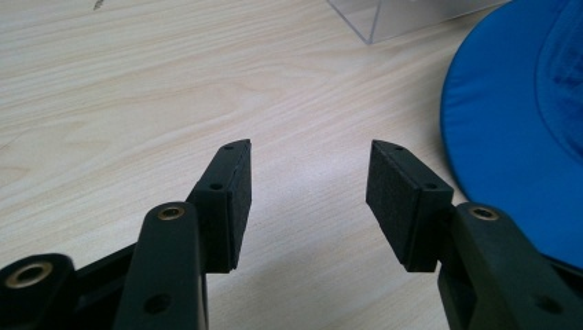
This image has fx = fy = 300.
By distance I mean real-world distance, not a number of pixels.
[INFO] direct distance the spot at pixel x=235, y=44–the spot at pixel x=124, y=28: 8.7cm
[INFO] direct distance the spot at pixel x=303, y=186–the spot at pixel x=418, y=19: 15.7cm
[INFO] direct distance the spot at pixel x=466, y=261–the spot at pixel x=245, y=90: 15.8cm
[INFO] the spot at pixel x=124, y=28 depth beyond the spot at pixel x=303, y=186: 6.6cm
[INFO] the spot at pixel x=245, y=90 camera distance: 19.0cm
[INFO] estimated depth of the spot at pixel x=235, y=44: 21.3cm
